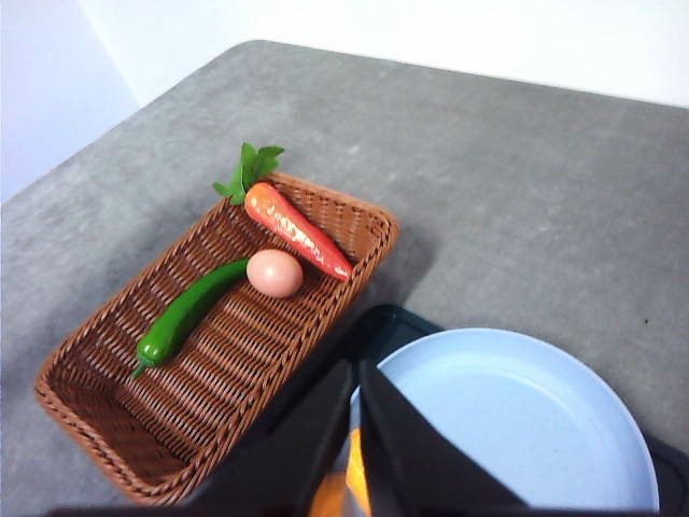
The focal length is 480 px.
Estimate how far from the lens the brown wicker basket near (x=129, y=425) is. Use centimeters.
approx. 38.9 centimeters
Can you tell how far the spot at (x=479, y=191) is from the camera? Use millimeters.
approx. 518 millimeters
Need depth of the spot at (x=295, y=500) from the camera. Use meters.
approx. 0.066 meters
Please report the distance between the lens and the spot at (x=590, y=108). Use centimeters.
approx. 56.6 centimeters
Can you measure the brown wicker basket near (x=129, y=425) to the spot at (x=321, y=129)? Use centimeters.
approx. 43.6 centimeters
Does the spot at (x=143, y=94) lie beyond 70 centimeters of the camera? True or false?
true
